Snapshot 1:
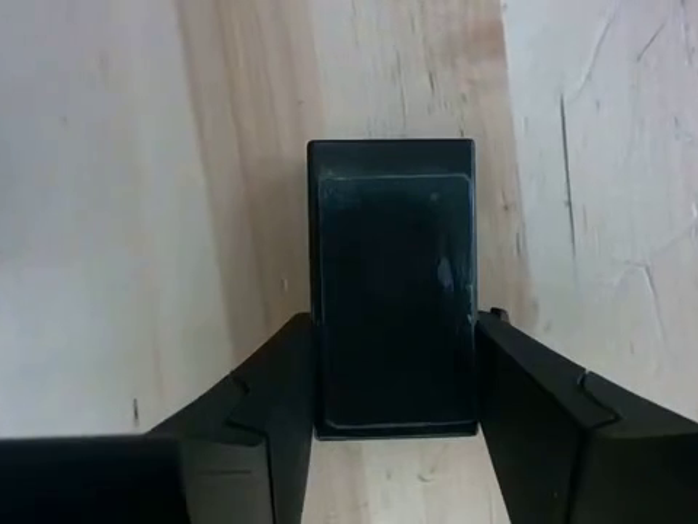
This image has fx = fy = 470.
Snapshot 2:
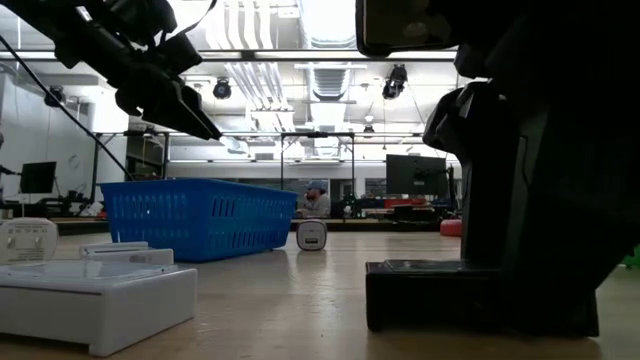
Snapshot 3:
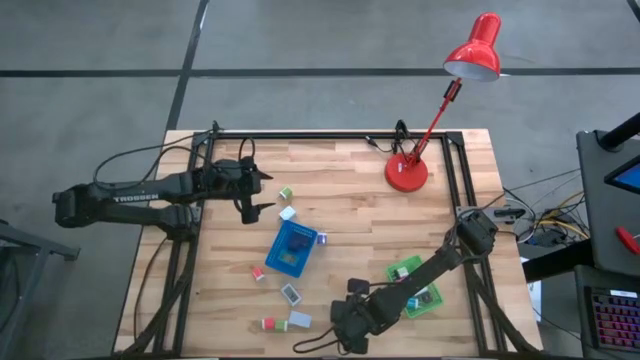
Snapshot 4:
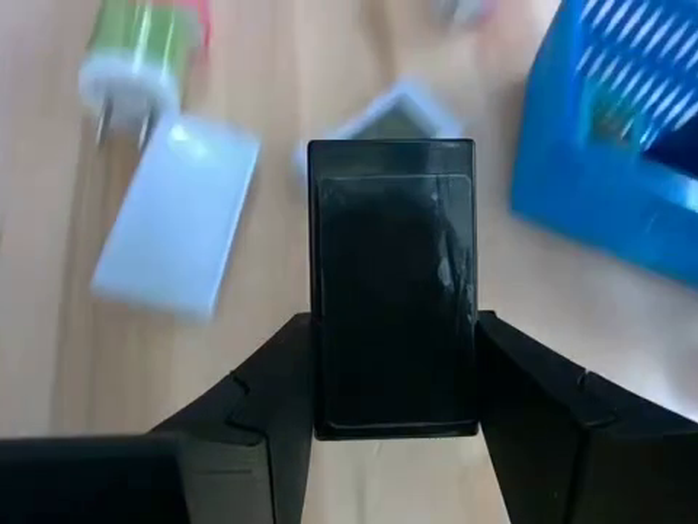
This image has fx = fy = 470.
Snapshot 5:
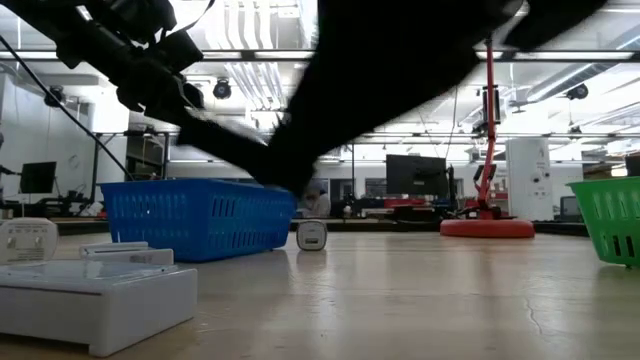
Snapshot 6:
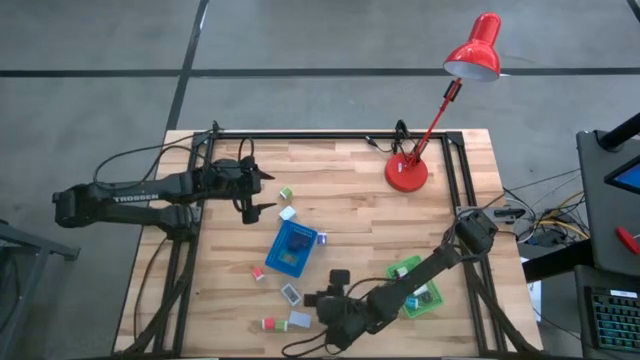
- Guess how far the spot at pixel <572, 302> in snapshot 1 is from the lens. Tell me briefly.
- 0.109 m, roughly.
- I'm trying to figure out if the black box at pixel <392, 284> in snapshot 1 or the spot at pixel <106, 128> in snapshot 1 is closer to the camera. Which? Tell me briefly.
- The black box at pixel <392, 284> in snapshot 1 sits closer.
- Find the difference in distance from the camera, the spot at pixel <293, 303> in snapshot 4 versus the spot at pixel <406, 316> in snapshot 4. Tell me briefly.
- The gap is 0.067 m.
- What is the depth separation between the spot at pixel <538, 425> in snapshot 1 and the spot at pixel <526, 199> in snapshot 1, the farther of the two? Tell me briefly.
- The spot at pixel <526, 199> in snapshot 1 sits 0.038 m further back.
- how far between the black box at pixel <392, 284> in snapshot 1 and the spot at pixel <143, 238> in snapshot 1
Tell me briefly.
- 0.062 m or so.
